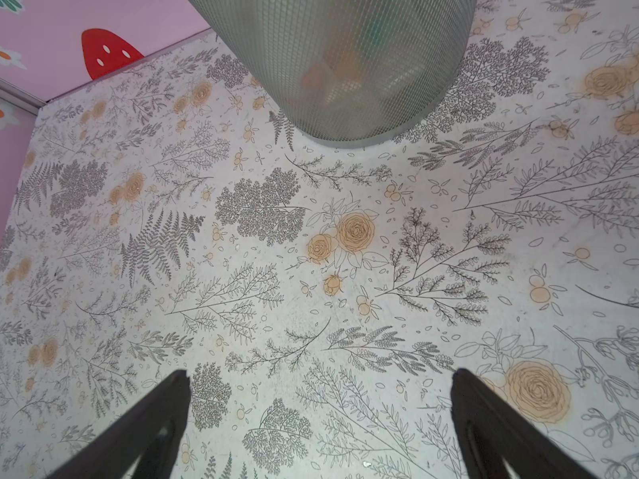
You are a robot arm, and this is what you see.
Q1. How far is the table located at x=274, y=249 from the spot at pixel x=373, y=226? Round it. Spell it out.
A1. Eleven centimetres

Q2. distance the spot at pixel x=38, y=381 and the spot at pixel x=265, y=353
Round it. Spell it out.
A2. Thirty-nine centimetres

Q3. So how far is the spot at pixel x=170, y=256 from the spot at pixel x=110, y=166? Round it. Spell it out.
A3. Twenty-three centimetres

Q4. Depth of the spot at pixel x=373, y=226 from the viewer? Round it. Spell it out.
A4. Twenty-seven centimetres

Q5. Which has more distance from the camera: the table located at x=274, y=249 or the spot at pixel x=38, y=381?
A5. The spot at pixel x=38, y=381

